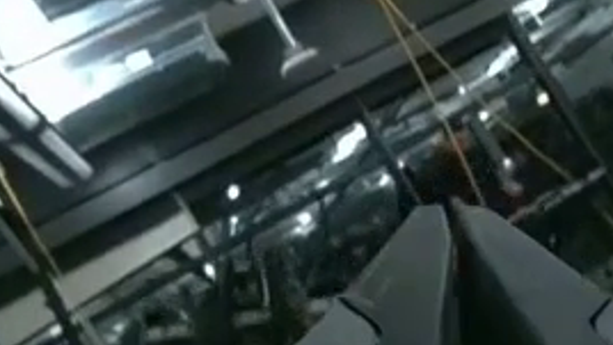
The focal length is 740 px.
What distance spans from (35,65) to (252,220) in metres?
1.620

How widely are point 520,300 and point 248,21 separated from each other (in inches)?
201.66

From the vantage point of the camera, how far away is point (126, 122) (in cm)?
492.5

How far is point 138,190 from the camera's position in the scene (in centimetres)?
490.1

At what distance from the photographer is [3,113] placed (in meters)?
3.259

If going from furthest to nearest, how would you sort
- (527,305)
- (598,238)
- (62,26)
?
(598,238) → (62,26) → (527,305)

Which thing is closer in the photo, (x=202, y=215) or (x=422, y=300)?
(x=422, y=300)

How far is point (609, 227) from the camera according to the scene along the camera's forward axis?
15.943 feet

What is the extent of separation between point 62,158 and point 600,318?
4.233m

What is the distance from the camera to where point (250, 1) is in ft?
15.996

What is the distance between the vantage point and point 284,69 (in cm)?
505.2

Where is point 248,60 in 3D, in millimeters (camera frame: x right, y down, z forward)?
(-380, -763, 5065)

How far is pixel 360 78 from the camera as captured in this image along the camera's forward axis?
5.012 m

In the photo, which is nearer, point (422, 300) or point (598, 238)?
point (422, 300)

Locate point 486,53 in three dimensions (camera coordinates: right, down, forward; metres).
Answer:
(1.263, -0.835, 5.072)

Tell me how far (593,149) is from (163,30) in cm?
291.0

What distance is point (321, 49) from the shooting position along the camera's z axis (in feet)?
16.661

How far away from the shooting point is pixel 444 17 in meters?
5.108

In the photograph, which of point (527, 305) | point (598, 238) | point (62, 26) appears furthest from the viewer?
point (598, 238)

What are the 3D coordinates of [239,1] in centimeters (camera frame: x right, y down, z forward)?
(-40.3, -105.6, 457.6)

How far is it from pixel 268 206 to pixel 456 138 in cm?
132.7

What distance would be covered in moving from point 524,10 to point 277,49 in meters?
1.771
